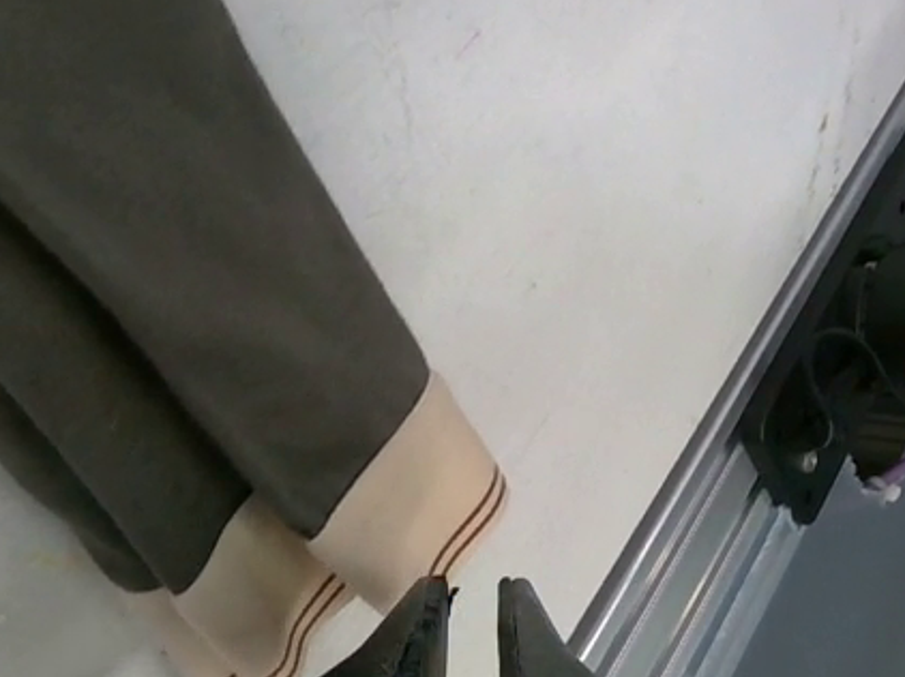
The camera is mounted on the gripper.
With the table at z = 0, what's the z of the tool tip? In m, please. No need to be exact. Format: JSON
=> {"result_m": 0.07}
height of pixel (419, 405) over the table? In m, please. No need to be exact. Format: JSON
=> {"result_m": 0.03}
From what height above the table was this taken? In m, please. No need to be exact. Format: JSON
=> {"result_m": 0.18}
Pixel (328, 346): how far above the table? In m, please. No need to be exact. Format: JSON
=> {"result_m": 0.03}
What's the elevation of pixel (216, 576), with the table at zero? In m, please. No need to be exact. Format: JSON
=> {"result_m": 0.03}
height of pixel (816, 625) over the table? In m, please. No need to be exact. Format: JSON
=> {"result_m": 0.00}
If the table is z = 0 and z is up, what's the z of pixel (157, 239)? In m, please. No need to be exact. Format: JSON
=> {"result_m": 0.03}
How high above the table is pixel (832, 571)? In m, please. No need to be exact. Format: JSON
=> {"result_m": 0.00}
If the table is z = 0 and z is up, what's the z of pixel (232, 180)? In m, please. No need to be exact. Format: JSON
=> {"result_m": 0.03}
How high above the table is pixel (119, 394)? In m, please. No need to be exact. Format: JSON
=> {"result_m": 0.03}
